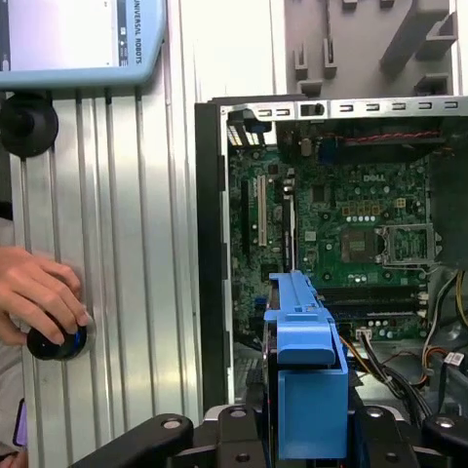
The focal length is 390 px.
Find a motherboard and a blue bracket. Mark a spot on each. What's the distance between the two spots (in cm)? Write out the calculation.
Motherboard: pixel (342, 223), depth ≈ 47.9 cm
Blue bracket: pixel (312, 394), depth ≈ 11.8 cm
Gap in the image plane ≈ 9.8 cm
Depth gap = 47.9 - 11.8 = 36.1 cm
Straight-line distance = sqrt(gap in the image plane^2 + depth gap^2) = sqrt(9.8^2 + 36.1^2) = 37.4 cm
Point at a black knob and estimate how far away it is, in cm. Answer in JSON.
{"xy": [44, 350], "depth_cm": 45.7}
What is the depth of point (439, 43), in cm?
46.0
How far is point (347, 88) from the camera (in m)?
0.489
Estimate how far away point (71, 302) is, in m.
0.466
